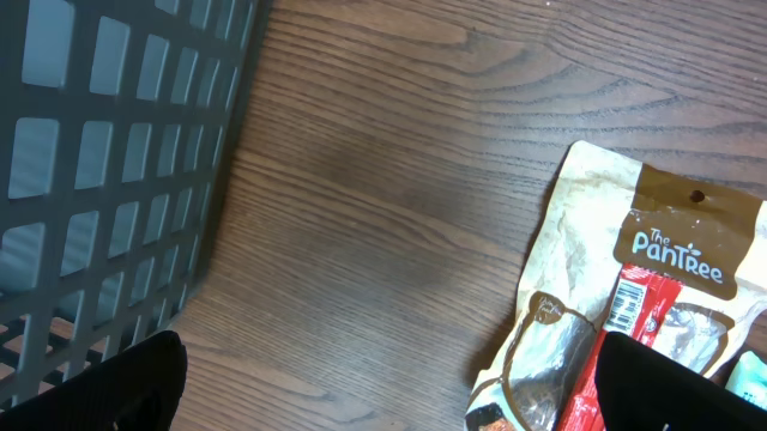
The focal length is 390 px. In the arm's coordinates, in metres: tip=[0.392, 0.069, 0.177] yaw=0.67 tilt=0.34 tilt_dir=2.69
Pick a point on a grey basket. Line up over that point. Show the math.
Grey basket: at (124, 70)
Going straight down, the gripper lands at: (423, 227)
Offset right in the image ≈ -0.101 m
Offset up in the image ≈ 0.079 m
Image right, in the arm's axes = (cos(yaw), sin(yaw)) = (cos(0.67), sin(0.67)) = (0.784, 0.621)
Image up, in the arm's axes = (-sin(yaw), cos(yaw)) = (-0.621, 0.784)
Move = offset right × image right + offset up × image up = -0.101 × (0.784, 0.621) + 0.079 × (-0.621, 0.784) = (-0.128, -0.001) m
Target = tip + move = (0.392, 0.069) + (-0.128, -0.001) = (0.264, 0.068) m
Length of the move = √((-0.128)² + (-0.001)²) = 0.128 m
Already lined up (within 0.02 m)? 0.128 ≥ 0.02, so no
